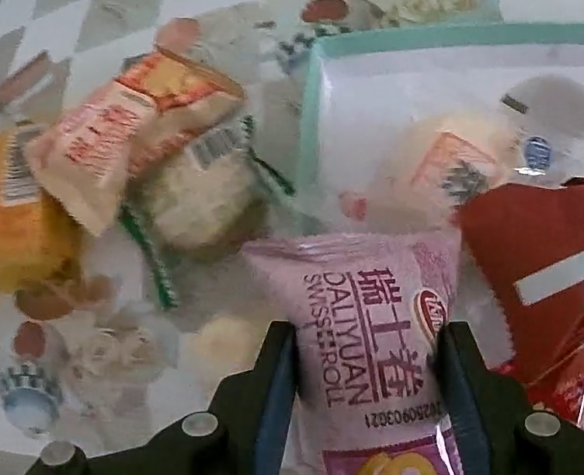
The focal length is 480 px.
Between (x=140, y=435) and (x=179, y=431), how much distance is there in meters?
0.145

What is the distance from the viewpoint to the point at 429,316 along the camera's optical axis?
111 mm

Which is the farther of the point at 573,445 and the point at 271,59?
the point at 271,59

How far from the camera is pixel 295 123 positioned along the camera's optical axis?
0.228 m

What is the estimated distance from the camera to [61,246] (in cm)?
22.3

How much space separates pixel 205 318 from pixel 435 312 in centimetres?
12.4

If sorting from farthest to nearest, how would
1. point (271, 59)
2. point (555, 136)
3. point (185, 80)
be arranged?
1. point (271, 59)
2. point (185, 80)
3. point (555, 136)

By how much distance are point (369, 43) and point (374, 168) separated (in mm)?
58

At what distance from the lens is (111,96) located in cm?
20.6

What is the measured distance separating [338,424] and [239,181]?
119 mm

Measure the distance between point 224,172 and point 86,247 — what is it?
93mm

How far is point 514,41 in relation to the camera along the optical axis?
0.631ft

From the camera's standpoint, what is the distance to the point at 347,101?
218 millimetres

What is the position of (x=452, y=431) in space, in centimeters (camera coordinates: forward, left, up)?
(10.7, -3.8, -4.9)

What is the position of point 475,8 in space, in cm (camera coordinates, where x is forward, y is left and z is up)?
(22.3, -9.7, 12.4)

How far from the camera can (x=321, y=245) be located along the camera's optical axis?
0.119 meters

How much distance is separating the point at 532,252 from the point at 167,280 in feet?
0.501

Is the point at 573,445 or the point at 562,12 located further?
the point at 562,12

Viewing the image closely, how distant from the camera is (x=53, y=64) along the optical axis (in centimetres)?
28.8

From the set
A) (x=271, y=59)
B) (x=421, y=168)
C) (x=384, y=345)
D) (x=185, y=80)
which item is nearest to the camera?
(x=384, y=345)

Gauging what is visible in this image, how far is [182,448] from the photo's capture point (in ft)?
0.246

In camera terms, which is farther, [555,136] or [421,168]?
[555,136]

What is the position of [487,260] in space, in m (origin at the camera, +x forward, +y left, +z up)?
(0.141, -0.061, -0.008)
